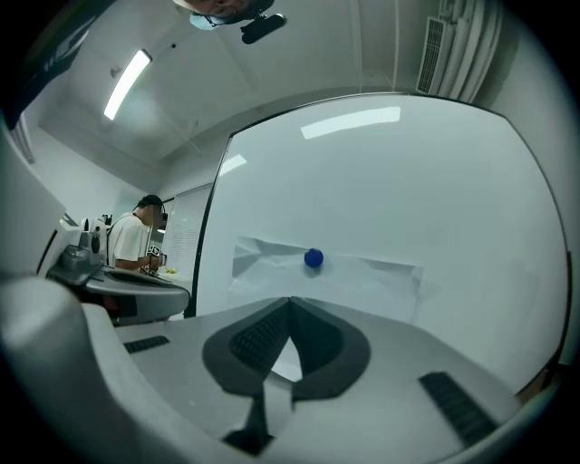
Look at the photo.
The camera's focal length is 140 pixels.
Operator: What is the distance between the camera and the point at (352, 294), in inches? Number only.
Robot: 6.8
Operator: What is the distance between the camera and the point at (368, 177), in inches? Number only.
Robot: 8.4
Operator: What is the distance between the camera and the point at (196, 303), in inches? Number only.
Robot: 10.6
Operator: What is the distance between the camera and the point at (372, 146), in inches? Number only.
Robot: 8.9
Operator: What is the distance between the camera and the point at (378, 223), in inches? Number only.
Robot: 7.4
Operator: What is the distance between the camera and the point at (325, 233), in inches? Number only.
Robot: 8.5
